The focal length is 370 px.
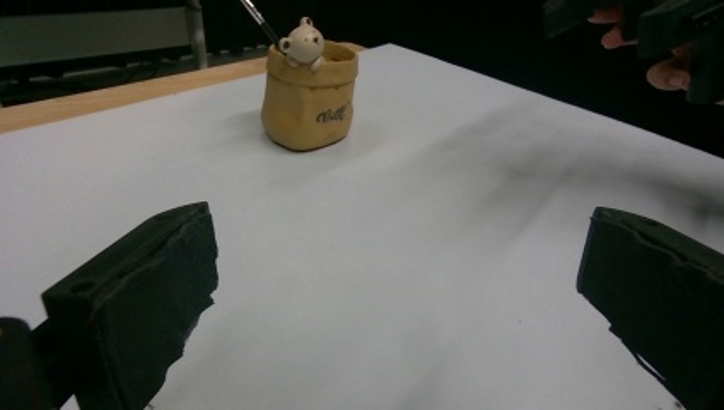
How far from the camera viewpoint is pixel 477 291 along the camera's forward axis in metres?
0.230

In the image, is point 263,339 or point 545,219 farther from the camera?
point 545,219

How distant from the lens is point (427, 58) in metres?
0.619

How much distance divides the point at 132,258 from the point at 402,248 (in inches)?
7.78

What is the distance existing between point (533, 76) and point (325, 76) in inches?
22.64

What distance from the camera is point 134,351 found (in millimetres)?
63

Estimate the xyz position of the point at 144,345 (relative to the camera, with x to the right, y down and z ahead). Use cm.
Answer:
(-3.9, 2.5, 6.5)

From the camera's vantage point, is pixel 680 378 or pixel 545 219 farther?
pixel 545 219

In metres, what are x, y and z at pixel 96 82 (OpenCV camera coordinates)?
(-1.246, -0.575, 1.725)

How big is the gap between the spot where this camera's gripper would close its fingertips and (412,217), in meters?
0.167

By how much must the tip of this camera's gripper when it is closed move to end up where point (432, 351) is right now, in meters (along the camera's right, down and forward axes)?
(0.027, 0.069, 0.080)

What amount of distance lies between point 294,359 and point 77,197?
0.627 feet

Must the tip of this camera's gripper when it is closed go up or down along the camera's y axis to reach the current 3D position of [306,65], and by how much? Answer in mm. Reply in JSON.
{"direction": "up", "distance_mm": 116}

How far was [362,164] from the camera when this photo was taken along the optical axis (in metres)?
0.328

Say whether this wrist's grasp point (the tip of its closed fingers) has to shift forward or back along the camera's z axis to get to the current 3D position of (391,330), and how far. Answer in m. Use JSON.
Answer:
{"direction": "forward", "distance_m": 0.086}

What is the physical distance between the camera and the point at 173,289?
74mm

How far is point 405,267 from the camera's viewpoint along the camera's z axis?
9.36 inches

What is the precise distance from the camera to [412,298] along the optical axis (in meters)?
0.219

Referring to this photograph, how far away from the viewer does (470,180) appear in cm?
33.2

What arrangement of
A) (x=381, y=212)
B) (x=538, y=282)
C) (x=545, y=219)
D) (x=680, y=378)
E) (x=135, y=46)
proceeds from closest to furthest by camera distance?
(x=680, y=378) < (x=538, y=282) < (x=381, y=212) < (x=545, y=219) < (x=135, y=46)

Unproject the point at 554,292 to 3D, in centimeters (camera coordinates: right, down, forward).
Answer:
(12.4, 5.7, 23.8)

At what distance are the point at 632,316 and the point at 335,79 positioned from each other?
277 mm

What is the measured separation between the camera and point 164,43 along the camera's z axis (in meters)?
1.582

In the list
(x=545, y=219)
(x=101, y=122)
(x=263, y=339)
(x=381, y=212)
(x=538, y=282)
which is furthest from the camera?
(x=101, y=122)

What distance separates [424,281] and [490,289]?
0.141 feet

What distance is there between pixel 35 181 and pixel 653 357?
0.340 m

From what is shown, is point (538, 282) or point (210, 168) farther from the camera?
point (210, 168)
